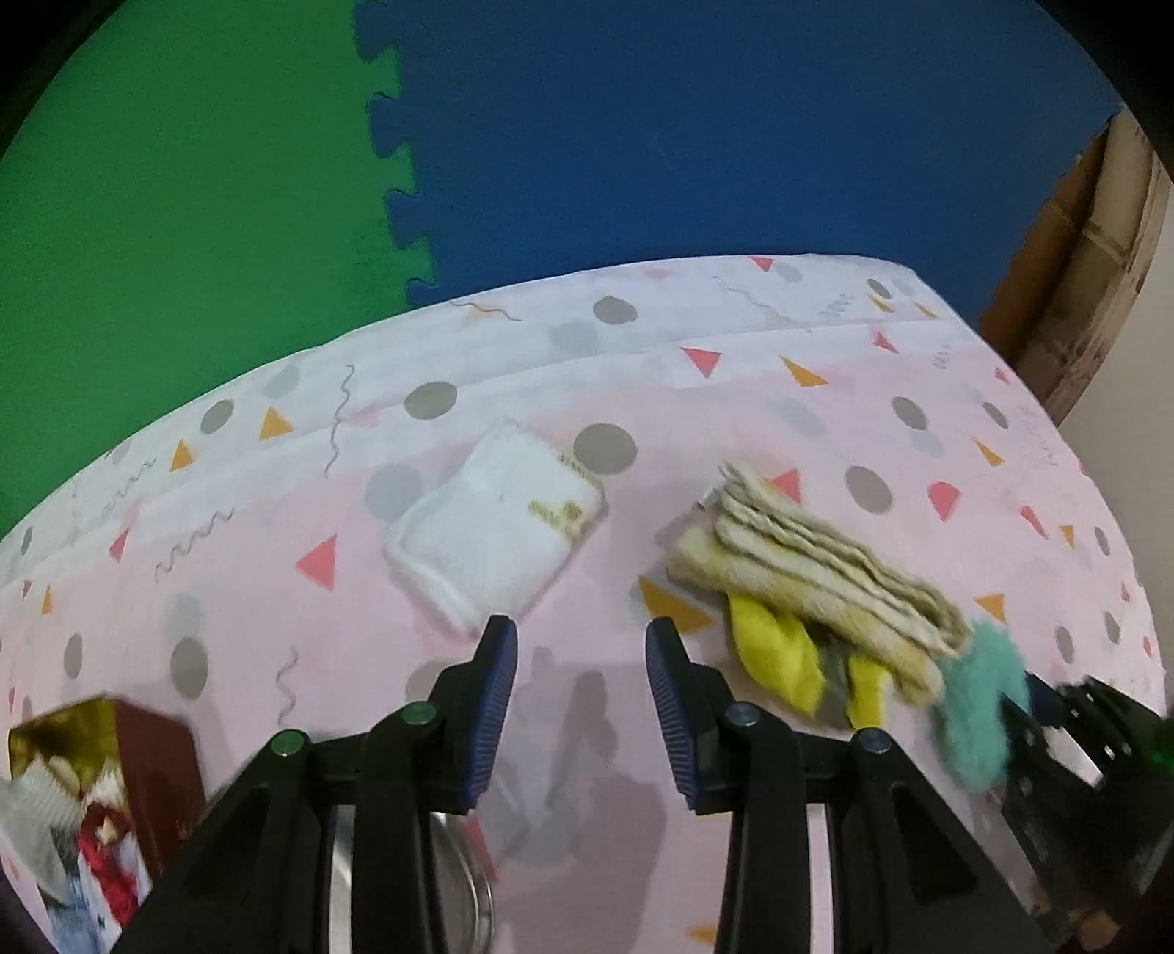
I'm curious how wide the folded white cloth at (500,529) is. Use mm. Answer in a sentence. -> In reality, the folded white cloth at (500,529) is 83 millimeters wide.
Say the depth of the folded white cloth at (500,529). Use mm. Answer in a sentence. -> Measured from the camera, the folded white cloth at (500,529) is 174 millimeters away.
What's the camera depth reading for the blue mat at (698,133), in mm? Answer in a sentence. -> The depth of the blue mat at (698,133) is 248 millimeters.
